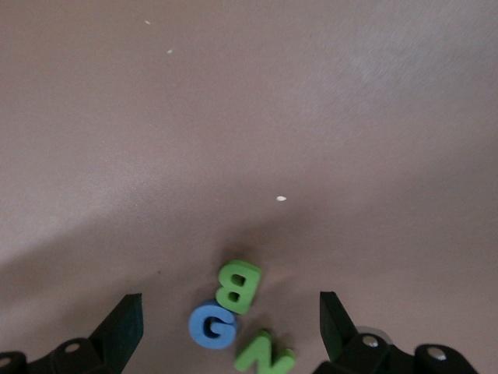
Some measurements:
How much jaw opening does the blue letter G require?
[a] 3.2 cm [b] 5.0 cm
[a]
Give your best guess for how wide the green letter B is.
2.4 cm
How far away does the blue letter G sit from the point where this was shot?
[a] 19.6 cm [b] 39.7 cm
[a]
